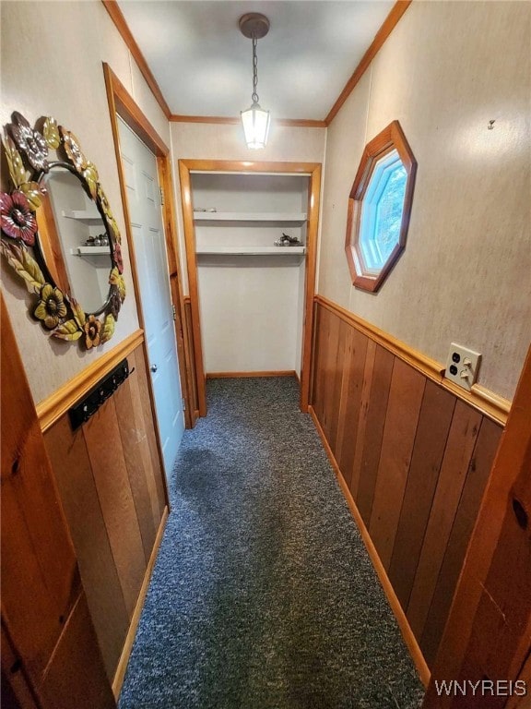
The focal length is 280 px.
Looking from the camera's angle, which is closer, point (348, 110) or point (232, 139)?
point (348, 110)

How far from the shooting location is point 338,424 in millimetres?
1956

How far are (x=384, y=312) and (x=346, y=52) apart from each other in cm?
131

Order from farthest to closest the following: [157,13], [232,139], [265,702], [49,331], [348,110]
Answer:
[232,139] > [348,110] > [157,13] > [265,702] > [49,331]

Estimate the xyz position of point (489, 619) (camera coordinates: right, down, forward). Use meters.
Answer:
(0.44, 0.52, 0.55)

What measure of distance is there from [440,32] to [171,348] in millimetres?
2058

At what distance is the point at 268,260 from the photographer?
3086 millimetres

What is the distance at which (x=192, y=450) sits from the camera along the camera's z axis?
7.41 feet

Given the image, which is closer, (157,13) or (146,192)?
(157,13)

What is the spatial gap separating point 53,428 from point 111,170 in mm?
989

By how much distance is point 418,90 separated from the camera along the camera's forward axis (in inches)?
40.4

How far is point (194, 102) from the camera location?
1.86 metres

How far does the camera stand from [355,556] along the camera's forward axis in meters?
1.47

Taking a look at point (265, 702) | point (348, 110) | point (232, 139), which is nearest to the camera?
point (265, 702)

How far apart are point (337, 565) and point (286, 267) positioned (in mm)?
2648

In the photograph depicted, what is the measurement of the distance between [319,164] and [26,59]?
6.47 ft

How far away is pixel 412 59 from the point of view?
107 cm

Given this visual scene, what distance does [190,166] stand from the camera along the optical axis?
7.00 feet

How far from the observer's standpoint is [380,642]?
1.15 m

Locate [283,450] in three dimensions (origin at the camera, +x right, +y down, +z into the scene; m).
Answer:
(0.14, 0.76, 2.26)

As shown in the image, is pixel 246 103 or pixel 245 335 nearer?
pixel 246 103

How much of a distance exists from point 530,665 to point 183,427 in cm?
229

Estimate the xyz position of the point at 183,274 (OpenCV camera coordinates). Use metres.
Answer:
(-0.68, -0.66, 2.35)
